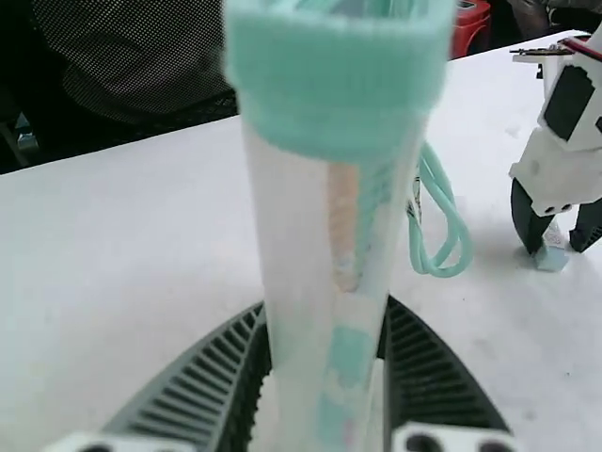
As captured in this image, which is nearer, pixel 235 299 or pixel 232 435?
pixel 232 435

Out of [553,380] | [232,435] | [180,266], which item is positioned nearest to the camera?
[232,435]

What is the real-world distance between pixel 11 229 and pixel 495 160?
0.39 metres

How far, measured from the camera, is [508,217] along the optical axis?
291 mm

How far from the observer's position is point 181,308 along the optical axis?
10.37 inches

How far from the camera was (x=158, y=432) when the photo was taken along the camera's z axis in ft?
0.26

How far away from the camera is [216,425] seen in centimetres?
8.3

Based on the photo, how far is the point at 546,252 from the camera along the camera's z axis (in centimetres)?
25.8

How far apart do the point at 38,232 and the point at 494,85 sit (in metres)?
0.43

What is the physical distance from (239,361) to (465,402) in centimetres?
5.1

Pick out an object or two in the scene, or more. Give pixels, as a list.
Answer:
- pouch [320,188]

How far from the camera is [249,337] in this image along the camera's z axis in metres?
0.11

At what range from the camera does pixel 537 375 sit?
0.696 ft

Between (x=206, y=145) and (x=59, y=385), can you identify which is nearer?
(x=59, y=385)

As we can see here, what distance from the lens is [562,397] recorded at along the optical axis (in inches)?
8.01

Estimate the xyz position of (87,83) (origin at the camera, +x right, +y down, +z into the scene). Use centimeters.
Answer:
(-29.2, -19.8, 58.0)

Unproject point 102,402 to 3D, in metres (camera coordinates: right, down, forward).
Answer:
(-0.105, 0.091, 0.225)

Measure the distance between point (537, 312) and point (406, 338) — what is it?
16.8 centimetres
